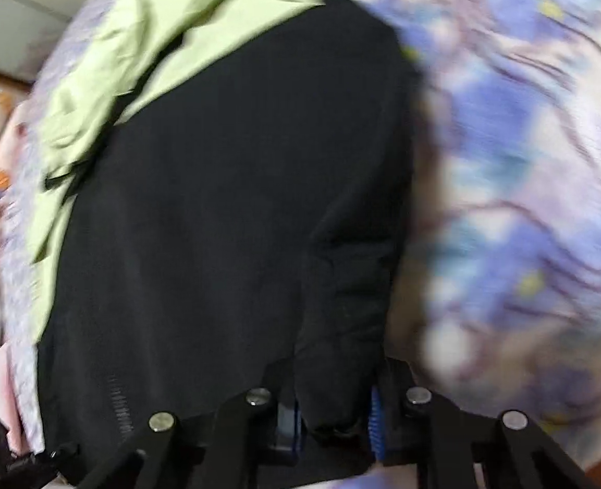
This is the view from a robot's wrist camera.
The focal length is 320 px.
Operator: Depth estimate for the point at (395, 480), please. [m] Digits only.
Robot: 0.123
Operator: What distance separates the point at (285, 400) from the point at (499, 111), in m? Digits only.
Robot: 0.137
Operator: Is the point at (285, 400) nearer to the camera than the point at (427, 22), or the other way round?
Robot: point at (285, 400)
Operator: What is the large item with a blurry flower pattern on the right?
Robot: A patterned fabric, like bedding
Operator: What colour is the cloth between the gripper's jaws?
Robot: Black
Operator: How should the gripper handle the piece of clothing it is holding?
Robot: Grip the fold firmly and lift it slowly so the cloth doesn't slip or snag.
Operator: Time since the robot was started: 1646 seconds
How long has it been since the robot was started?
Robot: 1646 seconds
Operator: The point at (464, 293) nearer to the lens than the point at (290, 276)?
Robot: Yes.
